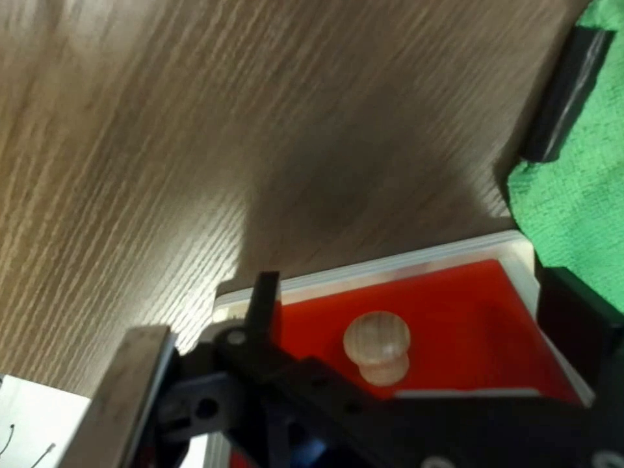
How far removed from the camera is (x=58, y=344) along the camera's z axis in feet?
0.837

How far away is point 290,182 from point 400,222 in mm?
53

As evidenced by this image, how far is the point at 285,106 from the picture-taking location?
0.182 metres

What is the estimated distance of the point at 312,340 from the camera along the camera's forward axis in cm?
20.2

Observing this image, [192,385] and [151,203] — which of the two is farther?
[151,203]

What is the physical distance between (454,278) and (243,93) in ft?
0.387

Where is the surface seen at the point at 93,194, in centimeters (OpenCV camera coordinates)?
(-9.2, -1.7, 20.6)

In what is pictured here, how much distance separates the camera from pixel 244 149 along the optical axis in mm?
192

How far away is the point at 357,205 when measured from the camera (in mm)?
208

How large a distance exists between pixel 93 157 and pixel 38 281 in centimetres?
7.6

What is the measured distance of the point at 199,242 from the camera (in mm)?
219

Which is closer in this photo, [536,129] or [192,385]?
[192,385]

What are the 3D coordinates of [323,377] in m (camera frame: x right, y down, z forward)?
(0.002, 0.027, 0.090)

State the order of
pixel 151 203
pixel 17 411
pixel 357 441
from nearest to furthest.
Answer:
pixel 357 441 → pixel 151 203 → pixel 17 411

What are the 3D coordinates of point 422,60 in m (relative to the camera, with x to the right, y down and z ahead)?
(0.040, -0.063, 0.172)

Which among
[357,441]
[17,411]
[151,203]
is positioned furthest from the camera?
[17,411]

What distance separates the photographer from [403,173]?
19.9 cm

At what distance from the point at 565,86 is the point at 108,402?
0.570 ft

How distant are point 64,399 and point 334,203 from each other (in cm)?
142.4

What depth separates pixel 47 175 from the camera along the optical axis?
0.657 ft

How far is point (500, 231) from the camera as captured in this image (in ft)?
0.709

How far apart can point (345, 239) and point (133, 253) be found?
0.097 meters

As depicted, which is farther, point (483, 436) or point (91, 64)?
point (91, 64)
